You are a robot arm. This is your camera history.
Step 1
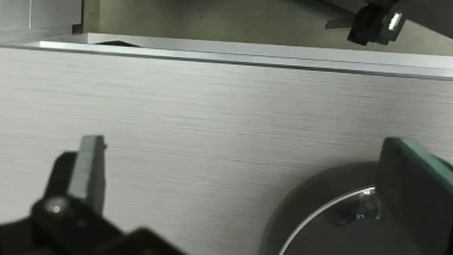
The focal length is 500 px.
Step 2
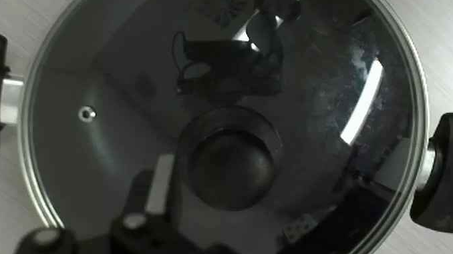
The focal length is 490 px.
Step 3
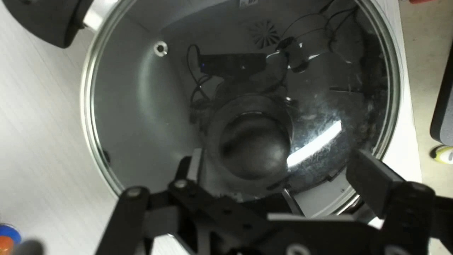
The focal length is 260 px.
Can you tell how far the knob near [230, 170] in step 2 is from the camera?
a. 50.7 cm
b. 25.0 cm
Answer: b
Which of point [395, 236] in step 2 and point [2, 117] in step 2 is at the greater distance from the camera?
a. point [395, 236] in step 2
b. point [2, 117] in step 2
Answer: a
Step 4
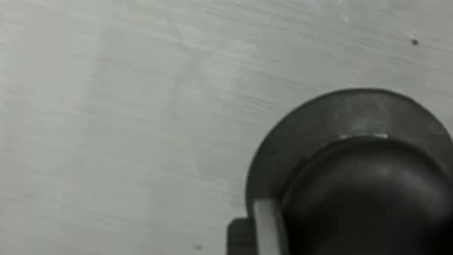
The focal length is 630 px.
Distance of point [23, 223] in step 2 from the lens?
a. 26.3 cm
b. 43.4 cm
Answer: b
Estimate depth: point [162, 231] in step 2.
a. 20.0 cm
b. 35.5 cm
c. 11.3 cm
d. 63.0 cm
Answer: c
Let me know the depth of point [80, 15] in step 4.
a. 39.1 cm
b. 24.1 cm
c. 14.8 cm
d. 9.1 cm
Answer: a
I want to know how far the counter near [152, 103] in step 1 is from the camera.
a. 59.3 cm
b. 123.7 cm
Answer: a
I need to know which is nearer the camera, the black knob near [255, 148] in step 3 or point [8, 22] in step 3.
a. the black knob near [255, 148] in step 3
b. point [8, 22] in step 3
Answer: a
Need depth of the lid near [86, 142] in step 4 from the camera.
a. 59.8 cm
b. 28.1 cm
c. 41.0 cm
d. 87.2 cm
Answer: c
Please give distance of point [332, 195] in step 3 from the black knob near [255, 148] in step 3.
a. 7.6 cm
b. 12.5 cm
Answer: b
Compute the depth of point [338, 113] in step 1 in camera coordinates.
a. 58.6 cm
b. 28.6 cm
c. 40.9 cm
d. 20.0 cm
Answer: a
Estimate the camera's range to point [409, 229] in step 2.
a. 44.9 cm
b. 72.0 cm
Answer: a
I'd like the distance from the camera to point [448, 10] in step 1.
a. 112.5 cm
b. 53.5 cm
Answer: b
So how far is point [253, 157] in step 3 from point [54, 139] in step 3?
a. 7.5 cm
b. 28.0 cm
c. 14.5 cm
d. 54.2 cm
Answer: b
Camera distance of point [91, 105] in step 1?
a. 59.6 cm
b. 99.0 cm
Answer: a
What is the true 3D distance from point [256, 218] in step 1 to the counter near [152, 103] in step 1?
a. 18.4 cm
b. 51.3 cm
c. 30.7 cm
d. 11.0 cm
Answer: a
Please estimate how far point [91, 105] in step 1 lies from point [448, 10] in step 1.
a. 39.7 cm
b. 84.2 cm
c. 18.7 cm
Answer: a
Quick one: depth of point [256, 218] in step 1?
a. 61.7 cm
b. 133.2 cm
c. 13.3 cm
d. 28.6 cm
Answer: a
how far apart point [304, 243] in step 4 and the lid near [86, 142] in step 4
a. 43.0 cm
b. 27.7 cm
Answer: b
